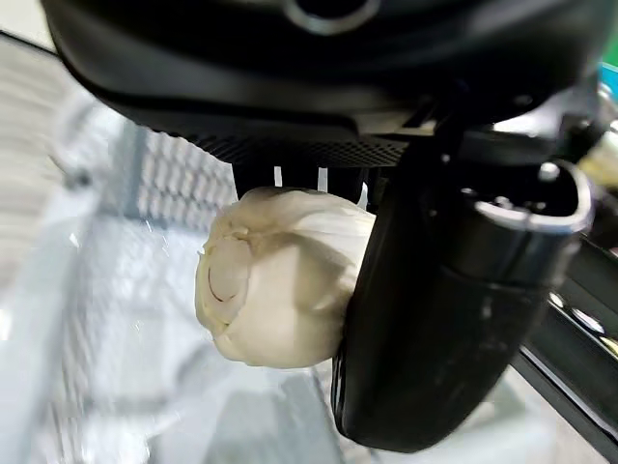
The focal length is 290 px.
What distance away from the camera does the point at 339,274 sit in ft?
0.304

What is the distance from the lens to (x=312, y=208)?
0.348 feet

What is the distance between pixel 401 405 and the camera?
7.4 centimetres

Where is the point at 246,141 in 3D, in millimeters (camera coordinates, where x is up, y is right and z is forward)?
(24, -18, 68)

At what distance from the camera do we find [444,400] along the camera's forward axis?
7.0 centimetres

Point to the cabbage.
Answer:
(276, 280)

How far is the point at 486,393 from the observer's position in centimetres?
6.9

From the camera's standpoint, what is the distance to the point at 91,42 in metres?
0.043

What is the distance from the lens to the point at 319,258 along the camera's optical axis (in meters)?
0.095

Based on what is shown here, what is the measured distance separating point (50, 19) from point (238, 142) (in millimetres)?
36

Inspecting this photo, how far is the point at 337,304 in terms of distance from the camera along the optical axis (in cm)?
9.0

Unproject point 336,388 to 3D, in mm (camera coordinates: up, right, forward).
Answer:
(-45, 4, 91)

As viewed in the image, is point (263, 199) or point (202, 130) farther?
point (263, 199)

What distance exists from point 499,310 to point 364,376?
0.038 metres

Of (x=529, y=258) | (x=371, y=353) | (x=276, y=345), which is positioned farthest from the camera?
(x=276, y=345)

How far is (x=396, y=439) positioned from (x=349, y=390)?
0.066ft

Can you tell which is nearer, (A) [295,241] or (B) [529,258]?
(B) [529,258]

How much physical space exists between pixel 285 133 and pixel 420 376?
0.202 ft
